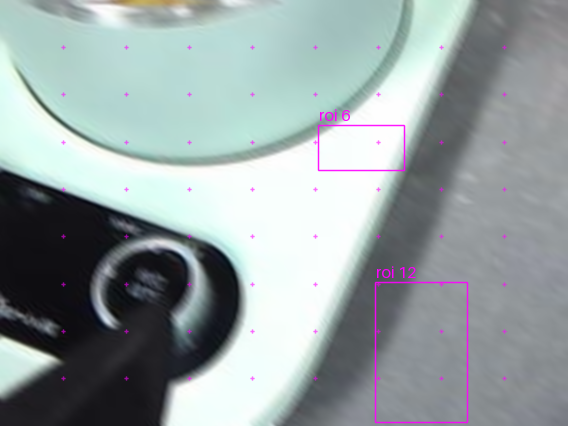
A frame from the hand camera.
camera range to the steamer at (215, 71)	29.6 cm.
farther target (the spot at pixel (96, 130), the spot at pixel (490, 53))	The spot at pixel (490, 53).
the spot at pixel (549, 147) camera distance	39.7 cm.
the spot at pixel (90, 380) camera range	10.4 cm.
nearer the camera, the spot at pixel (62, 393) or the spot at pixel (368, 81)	The spot at pixel (62, 393).
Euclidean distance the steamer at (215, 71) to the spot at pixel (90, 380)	20.1 cm.
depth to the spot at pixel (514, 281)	37.2 cm.
